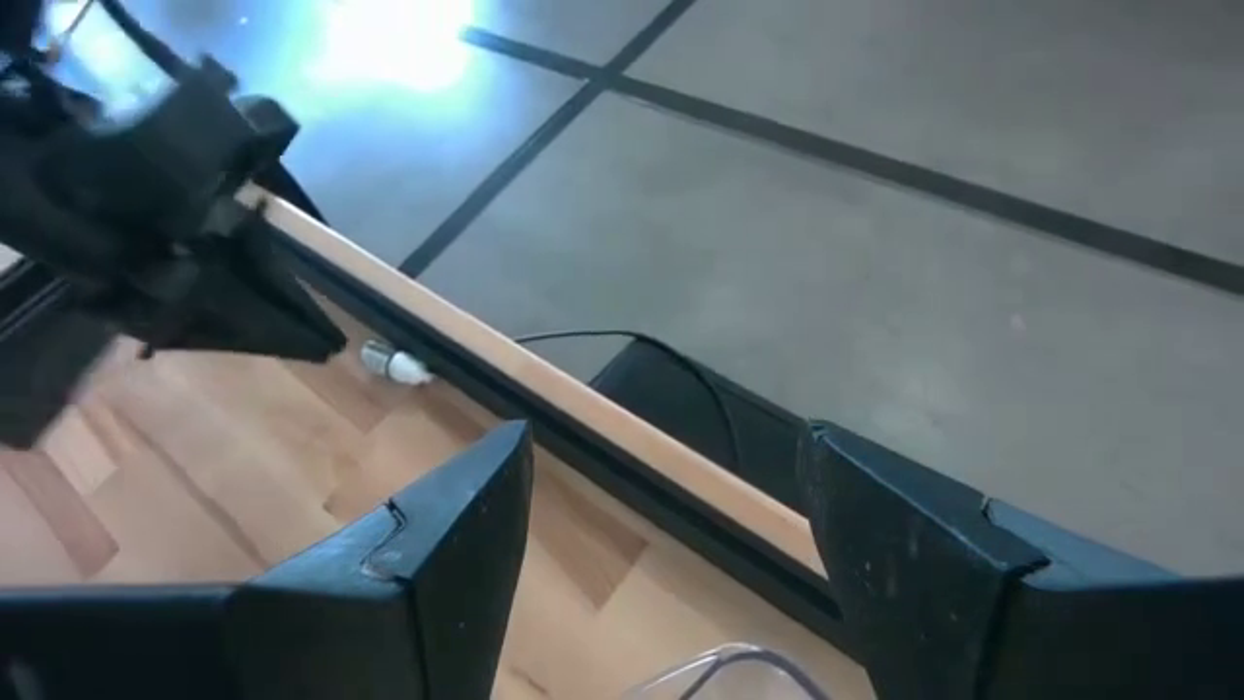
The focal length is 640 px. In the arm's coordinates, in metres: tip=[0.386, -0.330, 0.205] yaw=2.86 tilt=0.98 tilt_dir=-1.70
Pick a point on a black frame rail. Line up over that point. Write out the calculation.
Black frame rail: pixel (642, 467)
Where the gripper would land: (746, 653)
Gap right in the image ≈ -0.041 m
Gap up in the image ≈ 0.084 m
Image right, in the arm's axes = (cos(yaw), sin(yaw)) = (cos(2.86), sin(2.86)) = (-0.961, 0.278)
Image up, in the arm's axes = (-sin(yaw), cos(yaw)) = (-0.278, -0.961)
Move = gap right × image right + gap up × image up = -0.041 × (-0.961, 0.278) + 0.084 × (-0.278, -0.961) = (0.016, -0.092) m
Target = tip + move = (0.386, -0.330) + (0.016, -0.092) = (0.402, -0.422) m
Length of the move = √(0.016² + (-0.092)²) = 0.093 m
Lined up already (within 0.02 m)? 0.093 ≥ 0.02, so no
